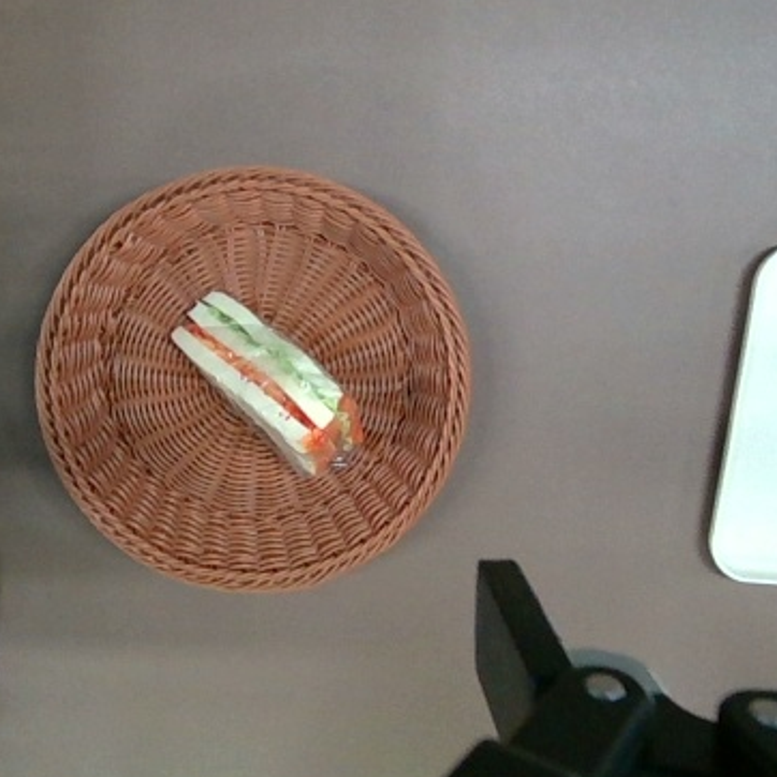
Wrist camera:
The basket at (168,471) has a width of 290 mm.
